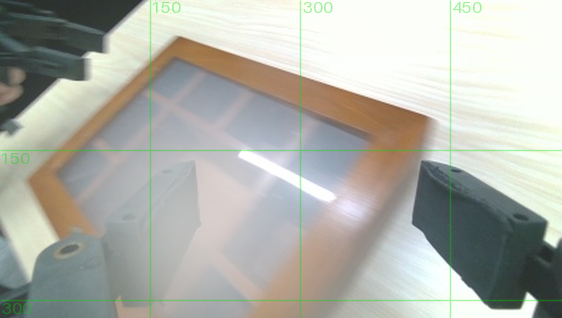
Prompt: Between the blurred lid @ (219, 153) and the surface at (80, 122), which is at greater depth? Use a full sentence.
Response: Of the two, the blurred lid @ (219, 153) and the surface at (80, 122), the farther is the surface at (80, 122).

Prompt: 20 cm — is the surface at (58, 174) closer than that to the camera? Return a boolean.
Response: false

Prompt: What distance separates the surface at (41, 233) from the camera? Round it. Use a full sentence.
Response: The surface at (41, 233) is at a depth of 29 cm.

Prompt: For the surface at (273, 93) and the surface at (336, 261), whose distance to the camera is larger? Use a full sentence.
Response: Checking the surface at (273, 93) against the surface at (336, 261), the farther from the camera turns out to be the surface at (273, 93).

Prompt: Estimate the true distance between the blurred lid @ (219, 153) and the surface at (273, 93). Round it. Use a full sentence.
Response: The segment joining the blurred lid @ (219, 153) and the surface at (273, 93) has a length of 6 cm.

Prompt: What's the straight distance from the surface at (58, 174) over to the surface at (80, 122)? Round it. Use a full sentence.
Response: Taking depth into account, the surface at (58, 174) and the surface at (80, 122) are 13 cm apart.

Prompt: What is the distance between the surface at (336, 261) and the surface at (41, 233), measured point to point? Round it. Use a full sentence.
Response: The vector from the surface at (336, 261) to the surface at (41, 233) has a length of 31 cm.

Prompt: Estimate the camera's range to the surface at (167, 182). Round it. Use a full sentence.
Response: In camera coordinates, the surface at (167, 182) has a depth of 8 cm.

